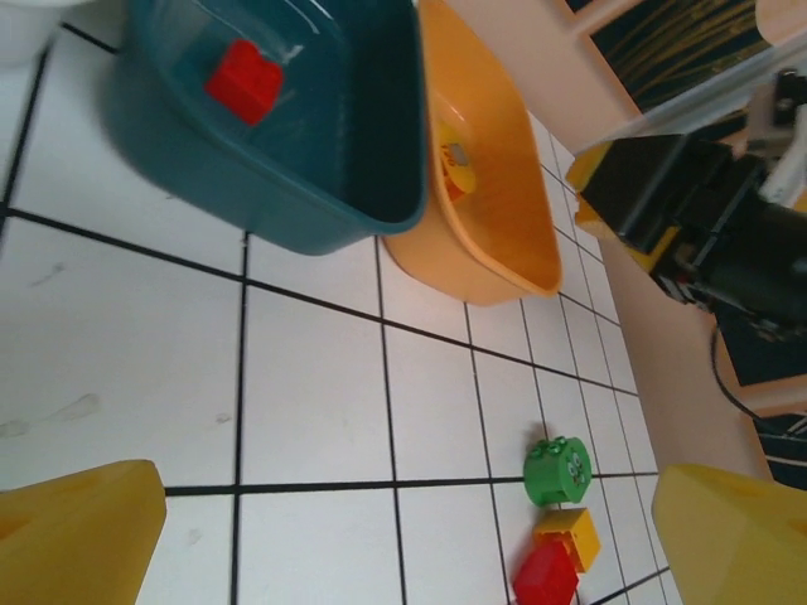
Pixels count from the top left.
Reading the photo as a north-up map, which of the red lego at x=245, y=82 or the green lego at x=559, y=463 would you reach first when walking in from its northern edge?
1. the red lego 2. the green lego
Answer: 1
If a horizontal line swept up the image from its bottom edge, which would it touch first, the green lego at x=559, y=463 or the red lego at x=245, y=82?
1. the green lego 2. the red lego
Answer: 1
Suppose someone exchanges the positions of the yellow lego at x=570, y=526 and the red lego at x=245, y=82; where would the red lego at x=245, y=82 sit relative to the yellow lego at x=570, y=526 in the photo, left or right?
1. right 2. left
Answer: 1
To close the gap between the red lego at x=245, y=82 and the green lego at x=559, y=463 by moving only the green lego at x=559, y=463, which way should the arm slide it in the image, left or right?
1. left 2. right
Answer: 1
